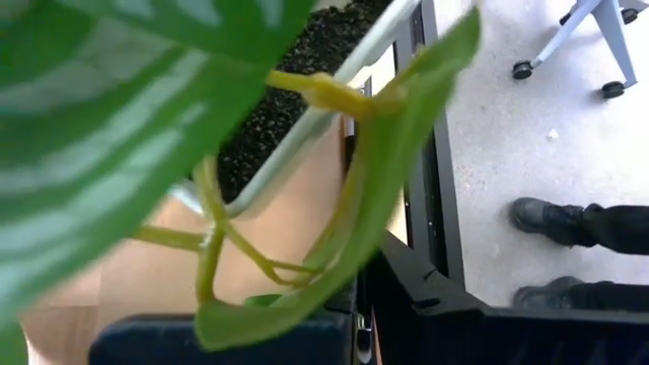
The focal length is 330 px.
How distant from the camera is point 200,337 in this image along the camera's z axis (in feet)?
0.12

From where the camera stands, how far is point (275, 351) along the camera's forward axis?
36 millimetres

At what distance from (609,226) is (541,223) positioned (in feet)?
0.59

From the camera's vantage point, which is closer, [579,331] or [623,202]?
[579,331]

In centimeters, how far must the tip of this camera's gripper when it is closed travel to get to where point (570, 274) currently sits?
137.0

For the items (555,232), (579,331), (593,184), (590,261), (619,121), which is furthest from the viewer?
(619,121)

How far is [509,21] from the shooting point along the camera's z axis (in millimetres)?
1400

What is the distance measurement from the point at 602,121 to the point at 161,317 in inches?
70.97

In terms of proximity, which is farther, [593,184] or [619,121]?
[619,121]

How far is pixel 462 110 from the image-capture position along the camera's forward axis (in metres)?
1.25

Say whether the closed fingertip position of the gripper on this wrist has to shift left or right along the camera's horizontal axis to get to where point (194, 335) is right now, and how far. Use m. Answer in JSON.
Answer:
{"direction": "left", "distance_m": 0.025}

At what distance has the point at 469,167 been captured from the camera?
1.19 meters

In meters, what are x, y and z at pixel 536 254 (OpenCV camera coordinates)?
(0.737, 0.243, 1.146)

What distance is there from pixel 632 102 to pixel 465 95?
0.81 m

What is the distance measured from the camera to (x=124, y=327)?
0.04 metres

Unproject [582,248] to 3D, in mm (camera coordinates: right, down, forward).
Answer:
(932, 230, 1187)

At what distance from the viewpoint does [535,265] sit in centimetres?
113.4

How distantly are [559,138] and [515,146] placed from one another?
0.21 m

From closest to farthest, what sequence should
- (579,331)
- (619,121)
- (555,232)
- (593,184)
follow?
(579,331) → (555,232) → (593,184) → (619,121)

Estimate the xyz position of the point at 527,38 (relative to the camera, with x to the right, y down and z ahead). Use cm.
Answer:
(86.1, -63.6, 139.7)

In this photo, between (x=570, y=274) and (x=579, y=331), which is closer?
(x=579, y=331)

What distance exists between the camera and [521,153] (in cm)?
125.5

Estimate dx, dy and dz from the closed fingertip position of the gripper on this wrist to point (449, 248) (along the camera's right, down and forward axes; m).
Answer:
(0.036, 0.005, 0.015)

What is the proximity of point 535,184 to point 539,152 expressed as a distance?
0.14m

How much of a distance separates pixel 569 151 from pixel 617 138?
26.1cm

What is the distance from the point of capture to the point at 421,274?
0.07 m

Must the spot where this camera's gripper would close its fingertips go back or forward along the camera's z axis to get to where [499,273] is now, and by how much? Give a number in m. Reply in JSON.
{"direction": "forward", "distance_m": 0.993}
